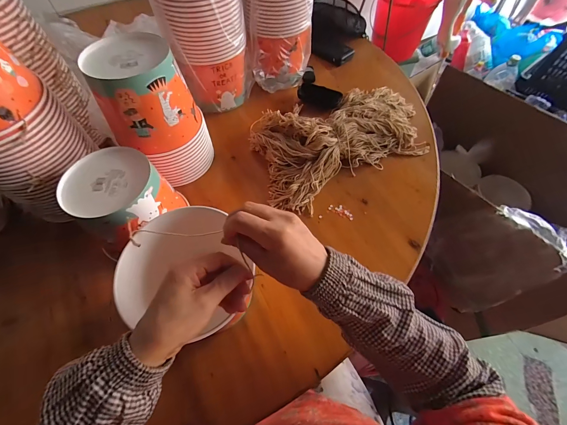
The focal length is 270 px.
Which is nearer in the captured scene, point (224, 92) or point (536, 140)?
point (224, 92)

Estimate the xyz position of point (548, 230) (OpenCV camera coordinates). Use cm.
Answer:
(54.6, 3.8, 54.6)

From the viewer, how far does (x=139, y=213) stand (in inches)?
15.17

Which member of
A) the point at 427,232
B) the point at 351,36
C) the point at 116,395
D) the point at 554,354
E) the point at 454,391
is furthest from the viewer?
the point at 554,354

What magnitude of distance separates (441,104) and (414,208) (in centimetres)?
73.7

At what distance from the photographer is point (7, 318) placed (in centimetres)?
41.3

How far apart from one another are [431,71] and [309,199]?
737 millimetres

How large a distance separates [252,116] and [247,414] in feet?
1.95

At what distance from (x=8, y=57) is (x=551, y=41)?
2511mm

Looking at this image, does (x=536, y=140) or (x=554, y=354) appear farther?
(x=554, y=354)

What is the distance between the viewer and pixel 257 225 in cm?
24.2

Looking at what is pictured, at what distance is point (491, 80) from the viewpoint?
1478mm

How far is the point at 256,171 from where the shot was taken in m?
0.57

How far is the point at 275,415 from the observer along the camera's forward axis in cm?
42.6

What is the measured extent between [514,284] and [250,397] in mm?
646

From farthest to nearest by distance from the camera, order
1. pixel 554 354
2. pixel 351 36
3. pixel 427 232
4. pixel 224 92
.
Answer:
1. pixel 554 354
2. pixel 351 36
3. pixel 224 92
4. pixel 427 232

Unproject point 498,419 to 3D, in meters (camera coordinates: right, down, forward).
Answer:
(0.199, 0.192, 0.247)

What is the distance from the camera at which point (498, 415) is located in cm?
24.9

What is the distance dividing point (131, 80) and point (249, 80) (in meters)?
0.34

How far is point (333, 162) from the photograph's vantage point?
0.53m

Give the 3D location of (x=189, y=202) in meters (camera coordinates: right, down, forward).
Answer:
(-0.186, -0.019, 0.522)

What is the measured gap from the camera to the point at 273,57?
62.7 cm

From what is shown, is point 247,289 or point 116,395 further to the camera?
point 247,289
